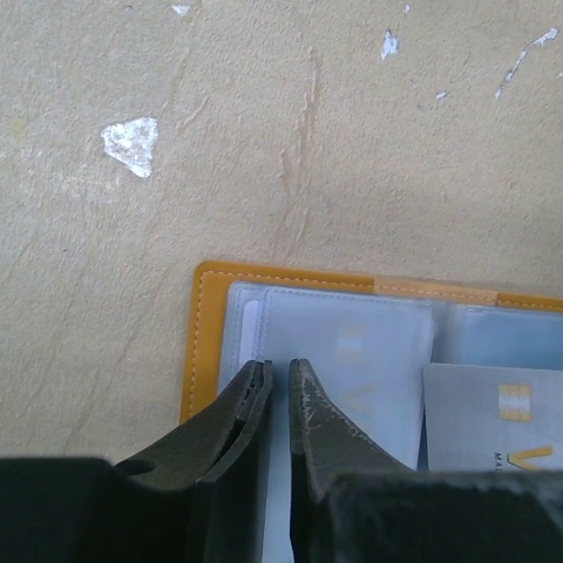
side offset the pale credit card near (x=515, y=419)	6.7 centimeters right.
